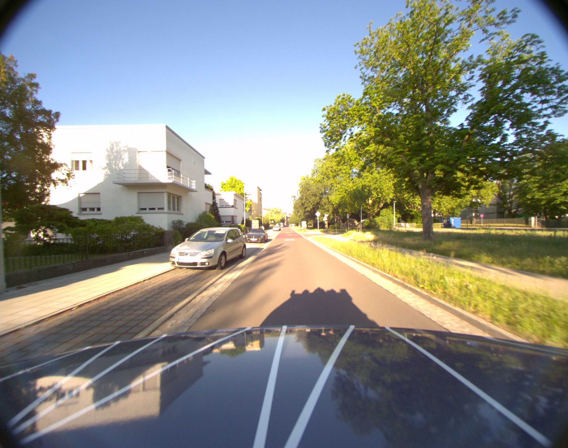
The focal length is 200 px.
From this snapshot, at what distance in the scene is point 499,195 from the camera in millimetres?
50938

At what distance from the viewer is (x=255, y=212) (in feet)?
229

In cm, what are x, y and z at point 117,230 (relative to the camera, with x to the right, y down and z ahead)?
(-812, 22, 966)

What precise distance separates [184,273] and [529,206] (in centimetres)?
4108

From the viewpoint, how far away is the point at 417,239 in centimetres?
1502

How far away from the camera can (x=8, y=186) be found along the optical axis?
8.72 m

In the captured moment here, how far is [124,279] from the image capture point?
6.10 metres

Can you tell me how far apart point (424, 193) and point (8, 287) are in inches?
681

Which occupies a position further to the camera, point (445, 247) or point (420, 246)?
point (420, 246)

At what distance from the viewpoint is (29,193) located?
941 cm

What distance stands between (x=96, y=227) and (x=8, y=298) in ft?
22.1

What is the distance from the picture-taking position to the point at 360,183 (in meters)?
33.6

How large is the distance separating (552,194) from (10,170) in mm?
43989

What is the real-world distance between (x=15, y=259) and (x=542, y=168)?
25847mm

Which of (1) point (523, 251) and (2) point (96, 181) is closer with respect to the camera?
(1) point (523, 251)

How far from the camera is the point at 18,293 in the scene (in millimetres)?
4768

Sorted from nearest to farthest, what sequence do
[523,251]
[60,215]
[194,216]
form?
[523,251] < [60,215] < [194,216]

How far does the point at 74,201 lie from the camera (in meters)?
15.9

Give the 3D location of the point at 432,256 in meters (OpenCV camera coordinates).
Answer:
(6.71, 1.38, 9.12)

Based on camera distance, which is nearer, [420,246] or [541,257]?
[541,257]

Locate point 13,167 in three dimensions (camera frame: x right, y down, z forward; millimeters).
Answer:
(-11678, -2511, 8577)

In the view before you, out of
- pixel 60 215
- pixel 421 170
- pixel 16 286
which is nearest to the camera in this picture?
pixel 16 286

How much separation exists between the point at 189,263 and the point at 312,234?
30271 mm
